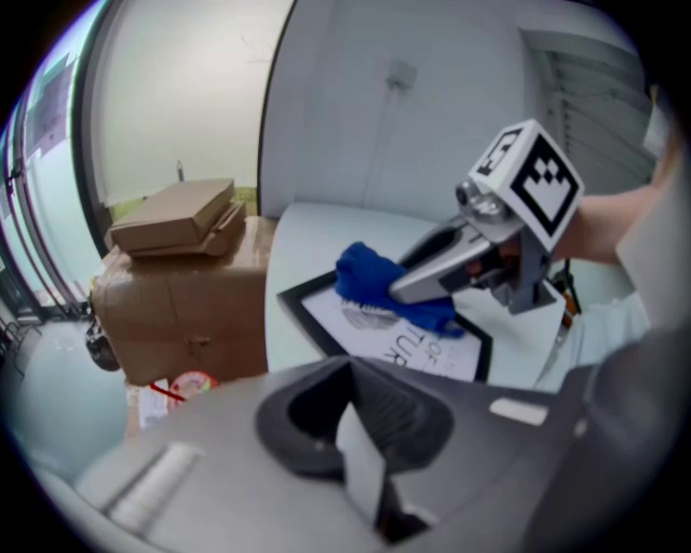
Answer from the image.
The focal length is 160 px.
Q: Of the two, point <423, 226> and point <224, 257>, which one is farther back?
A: point <423, 226>
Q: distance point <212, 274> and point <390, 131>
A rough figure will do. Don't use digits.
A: twenty-five inches
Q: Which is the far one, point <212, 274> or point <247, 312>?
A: point <247, 312>
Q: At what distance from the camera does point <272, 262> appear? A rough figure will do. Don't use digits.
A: eight inches
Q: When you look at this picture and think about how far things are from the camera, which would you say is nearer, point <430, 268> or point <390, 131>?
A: point <430, 268>
